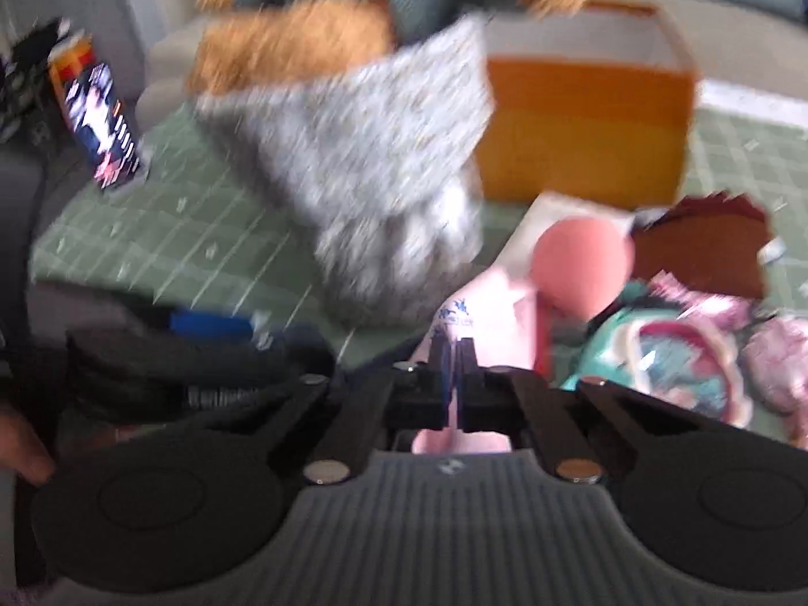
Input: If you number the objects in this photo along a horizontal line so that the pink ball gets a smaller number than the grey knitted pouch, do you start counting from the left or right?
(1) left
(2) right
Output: (2) right
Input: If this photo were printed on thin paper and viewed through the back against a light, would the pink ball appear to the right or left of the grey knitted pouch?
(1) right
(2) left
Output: (2) left
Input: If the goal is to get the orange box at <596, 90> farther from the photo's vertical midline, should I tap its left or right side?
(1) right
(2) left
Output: (2) left
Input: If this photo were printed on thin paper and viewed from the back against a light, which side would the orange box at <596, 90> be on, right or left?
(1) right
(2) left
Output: (2) left
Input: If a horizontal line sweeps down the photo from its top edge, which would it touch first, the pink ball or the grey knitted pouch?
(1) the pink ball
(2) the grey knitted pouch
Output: (2) the grey knitted pouch
